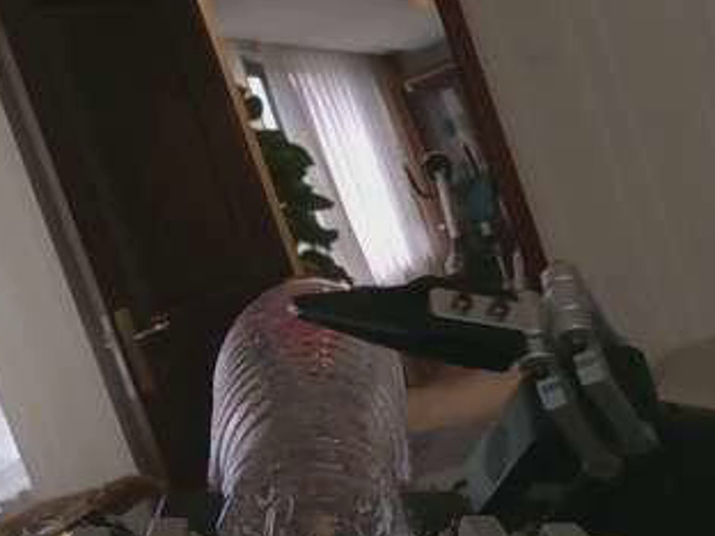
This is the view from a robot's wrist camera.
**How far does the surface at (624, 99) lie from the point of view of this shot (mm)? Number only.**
2519

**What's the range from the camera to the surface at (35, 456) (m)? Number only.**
2.564

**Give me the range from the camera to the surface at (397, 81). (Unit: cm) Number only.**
543.2

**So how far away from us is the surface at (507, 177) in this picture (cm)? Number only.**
266.6

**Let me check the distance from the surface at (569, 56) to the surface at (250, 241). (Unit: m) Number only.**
1.075

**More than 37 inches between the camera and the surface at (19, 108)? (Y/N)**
Y.

